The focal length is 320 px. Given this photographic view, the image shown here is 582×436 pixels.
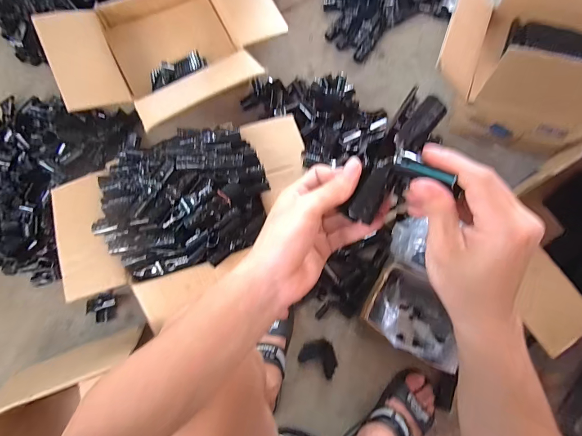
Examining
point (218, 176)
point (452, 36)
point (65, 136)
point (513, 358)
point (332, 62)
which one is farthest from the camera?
point (332, 62)

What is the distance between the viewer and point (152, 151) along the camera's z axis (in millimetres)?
680

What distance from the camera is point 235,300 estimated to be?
260mm

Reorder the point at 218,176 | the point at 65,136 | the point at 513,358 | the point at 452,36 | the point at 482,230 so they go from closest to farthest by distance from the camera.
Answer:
the point at 482,230 → the point at 513,358 → the point at 218,176 → the point at 452,36 → the point at 65,136

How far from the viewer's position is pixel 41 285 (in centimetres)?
78.3

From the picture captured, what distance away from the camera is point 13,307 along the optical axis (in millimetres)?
778

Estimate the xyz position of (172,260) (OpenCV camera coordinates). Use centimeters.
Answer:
(-24.6, 8.8, 66.1)

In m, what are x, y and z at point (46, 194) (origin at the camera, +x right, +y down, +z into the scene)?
(-0.569, -0.055, 0.742)

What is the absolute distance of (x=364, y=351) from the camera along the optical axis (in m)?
0.731

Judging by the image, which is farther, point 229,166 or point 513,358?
point 229,166

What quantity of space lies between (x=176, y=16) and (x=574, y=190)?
1124 mm

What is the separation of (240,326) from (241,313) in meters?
0.012

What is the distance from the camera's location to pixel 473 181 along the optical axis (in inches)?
8.88

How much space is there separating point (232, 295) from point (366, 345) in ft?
1.874

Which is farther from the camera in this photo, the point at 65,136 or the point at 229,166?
the point at 65,136

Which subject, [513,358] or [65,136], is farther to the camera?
[65,136]

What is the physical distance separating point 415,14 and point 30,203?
1.206 metres

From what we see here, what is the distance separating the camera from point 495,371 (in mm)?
256

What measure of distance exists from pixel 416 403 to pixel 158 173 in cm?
70.0

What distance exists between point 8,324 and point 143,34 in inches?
31.80

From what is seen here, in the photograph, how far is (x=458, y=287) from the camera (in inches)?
9.86

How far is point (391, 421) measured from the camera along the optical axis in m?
0.631

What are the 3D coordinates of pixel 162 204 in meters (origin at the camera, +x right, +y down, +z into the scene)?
(-0.247, -0.026, 0.615)
